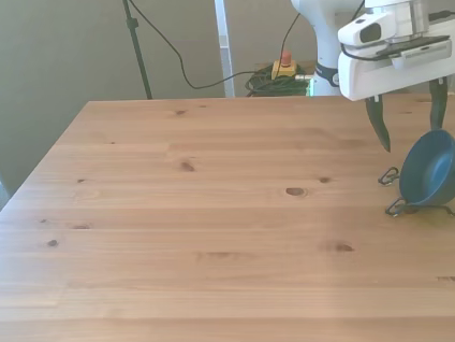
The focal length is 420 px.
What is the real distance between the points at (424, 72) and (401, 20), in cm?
9.7
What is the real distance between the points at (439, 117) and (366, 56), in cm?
16.8
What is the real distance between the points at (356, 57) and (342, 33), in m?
0.046
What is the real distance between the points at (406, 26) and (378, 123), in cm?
15.0
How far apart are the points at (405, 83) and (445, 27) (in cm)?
10.0
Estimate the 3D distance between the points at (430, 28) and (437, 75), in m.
0.072
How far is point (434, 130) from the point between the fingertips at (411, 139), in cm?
4.0
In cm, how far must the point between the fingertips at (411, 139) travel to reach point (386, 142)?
5.0
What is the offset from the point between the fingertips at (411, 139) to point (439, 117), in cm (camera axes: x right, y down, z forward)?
4.0, -3.4, -1.3
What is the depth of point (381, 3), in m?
0.581
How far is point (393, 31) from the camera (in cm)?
58.3
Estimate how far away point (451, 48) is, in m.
0.632
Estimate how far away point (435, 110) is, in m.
0.663
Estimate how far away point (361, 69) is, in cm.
61.1
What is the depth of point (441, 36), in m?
0.623
